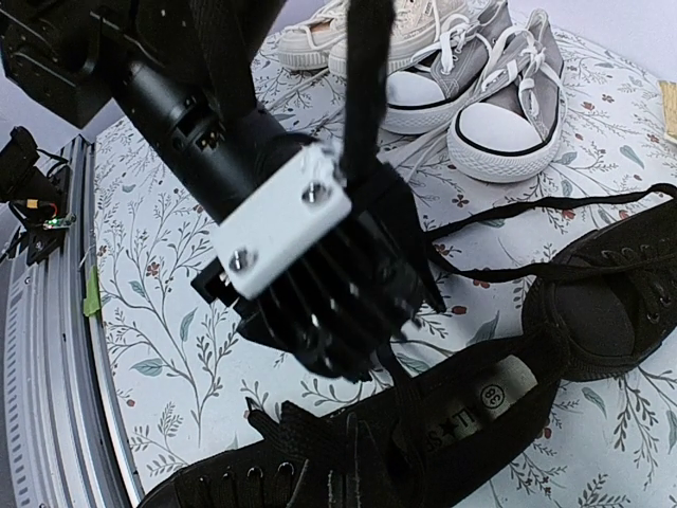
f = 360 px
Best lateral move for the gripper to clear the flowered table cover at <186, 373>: right.
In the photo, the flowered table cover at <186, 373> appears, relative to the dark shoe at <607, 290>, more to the left.
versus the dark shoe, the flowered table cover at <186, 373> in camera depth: farther
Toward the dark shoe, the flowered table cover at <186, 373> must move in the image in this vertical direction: up.
